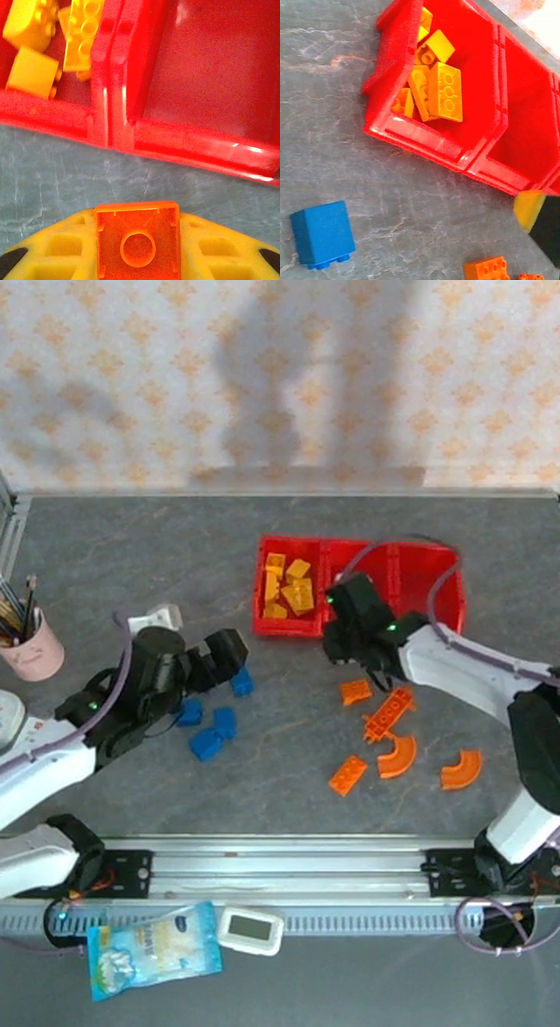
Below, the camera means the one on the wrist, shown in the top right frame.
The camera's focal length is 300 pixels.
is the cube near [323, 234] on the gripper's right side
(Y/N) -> N
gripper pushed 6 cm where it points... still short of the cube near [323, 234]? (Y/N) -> Y
